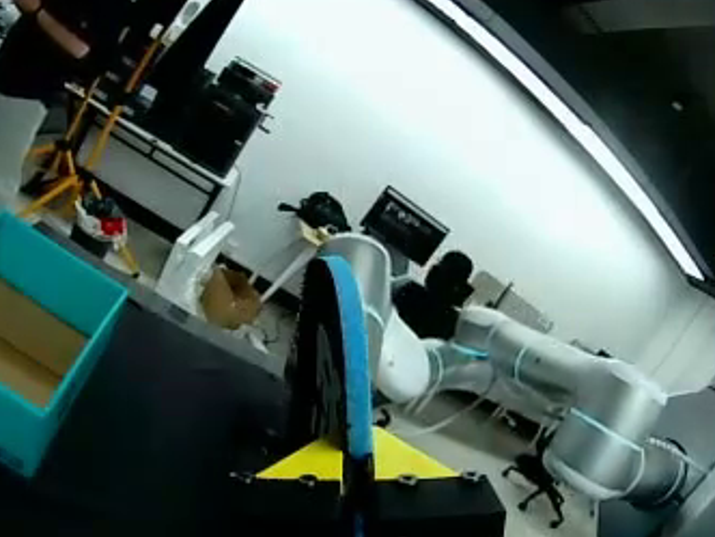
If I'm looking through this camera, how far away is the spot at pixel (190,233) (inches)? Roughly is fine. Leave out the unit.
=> 99
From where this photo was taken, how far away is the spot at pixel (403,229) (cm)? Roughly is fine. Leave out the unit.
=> 331
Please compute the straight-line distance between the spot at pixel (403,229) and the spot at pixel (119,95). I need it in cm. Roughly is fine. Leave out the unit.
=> 213
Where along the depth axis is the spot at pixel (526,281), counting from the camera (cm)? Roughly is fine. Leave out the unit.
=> 373
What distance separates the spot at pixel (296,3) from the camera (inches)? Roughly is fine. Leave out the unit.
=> 106
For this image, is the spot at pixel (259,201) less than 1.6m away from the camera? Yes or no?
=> No
